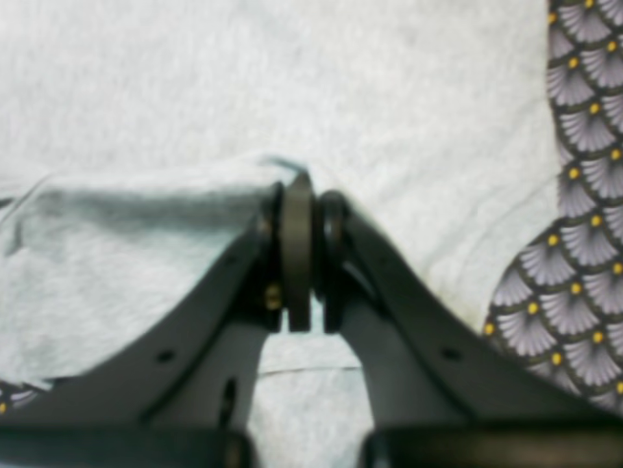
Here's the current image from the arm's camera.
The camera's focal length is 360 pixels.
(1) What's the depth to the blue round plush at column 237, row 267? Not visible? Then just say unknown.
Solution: unknown
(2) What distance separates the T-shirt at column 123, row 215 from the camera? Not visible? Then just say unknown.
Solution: approximately 18.1 centimeters
